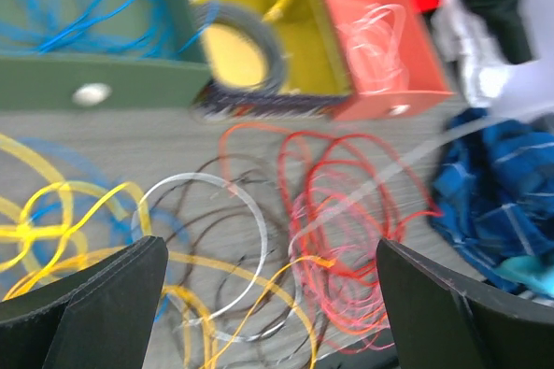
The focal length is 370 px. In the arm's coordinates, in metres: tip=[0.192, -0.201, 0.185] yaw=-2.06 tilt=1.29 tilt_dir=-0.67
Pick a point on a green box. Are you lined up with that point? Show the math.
Green box: at (15, 81)
Where the gripper would land if it went straight down: (158, 294)
Offset right in the image ≈ -0.118 m
Offset up in the image ≈ 0.123 m
Image right, in the arm's axes = (cos(yaw), sin(yaw)) = (cos(-2.06), sin(-2.06)) = (-0.470, -0.883)
Image up, in the arm's axes = (-sin(yaw), cos(yaw)) = (0.883, -0.470)
Move = offset right × image right + offset up × image up = -0.118 × (-0.470, -0.883) + 0.123 × (0.883, -0.470) = (0.164, 0.046) m
Target = tip + move = (0.192, -0.201) + (0.164, 0.046) = (0.356, -0.155) m
Distance to move = √(0.164² + 0.046²) = 0.170 m
Lined up (within 0.02 m)? 0.170 ≥ 0.02, so no
